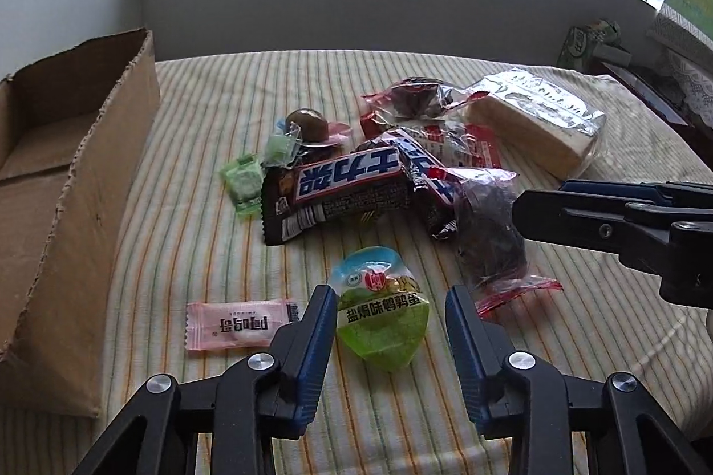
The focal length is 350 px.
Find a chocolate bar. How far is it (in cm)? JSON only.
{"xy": [301, 197], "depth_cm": 16.4}
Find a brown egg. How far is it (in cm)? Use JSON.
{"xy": [314, 125], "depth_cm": 21.0}
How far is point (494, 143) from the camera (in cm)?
24.6
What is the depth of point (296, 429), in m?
0.065
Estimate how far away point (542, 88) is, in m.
0.271
